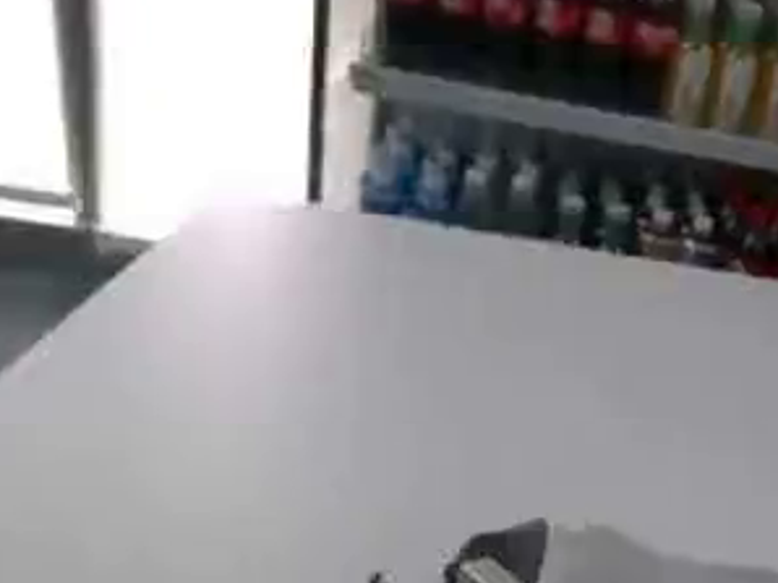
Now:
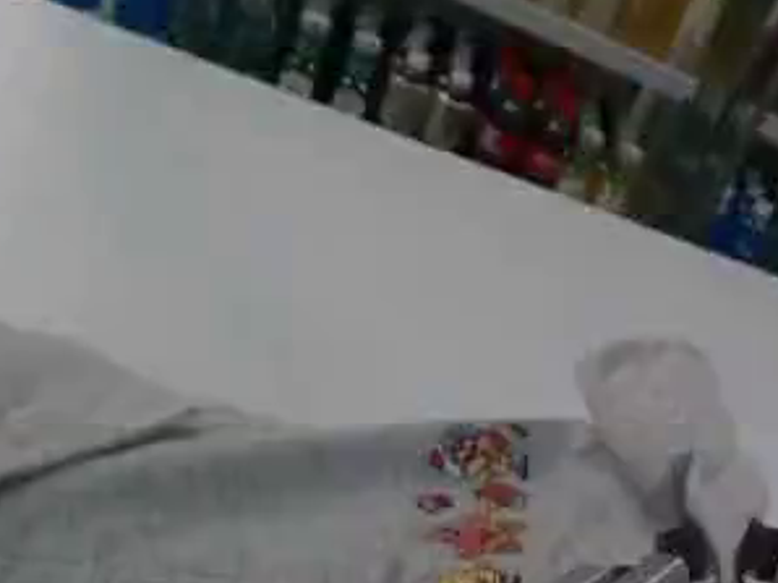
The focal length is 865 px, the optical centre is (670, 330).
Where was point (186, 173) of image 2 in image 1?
[645, 347]
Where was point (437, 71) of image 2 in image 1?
[680, 222]
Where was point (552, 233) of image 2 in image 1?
out of view
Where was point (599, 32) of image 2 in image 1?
out of view
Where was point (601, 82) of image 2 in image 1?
out of view
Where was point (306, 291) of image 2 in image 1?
out of view
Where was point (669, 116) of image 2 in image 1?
out of view
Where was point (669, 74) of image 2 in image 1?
out of view
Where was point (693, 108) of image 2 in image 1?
out of view
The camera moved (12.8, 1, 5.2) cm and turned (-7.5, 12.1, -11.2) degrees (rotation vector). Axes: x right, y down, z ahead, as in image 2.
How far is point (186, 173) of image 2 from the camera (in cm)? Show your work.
Same point in image 1: (645, 347)
Lens distortion: small
With the camera's turn undone = (645, 347) rotated by (7.5, -12.1, 11.2) degrees = (467, 209)
Parallax in x = 467 − 186 = 281 px
Pixels from centre = 467 − 670 = -203 px
Depth = (focal length × move right − pixels from centre × move ahead) / parallax = (865 × 12.8 − (-203) × 5.2) / 281 = (11072 − (-1055.6)) / 281 = 12127.6 / 281 = 43.2 cm
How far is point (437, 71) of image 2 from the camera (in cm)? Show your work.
Same point in image 1: (680, 222)
Lens distortion: small
With the camera's turn undone = (680, 222) rotated by (7.5, -12.1, 11.2) degrees = (527, 88)
Parallax in x = 527 − 437 = 90 px
Pixels from centre = 527 − 670 = -143 px
Depth = (focal length × move right − pixels from centre × move ahead) / parallax = (865 × 12.8 − (-143) × 5.2) / 90 = (11072 − (-743.6)) / 90 = 11815.6 / 90 = 131.3 cm
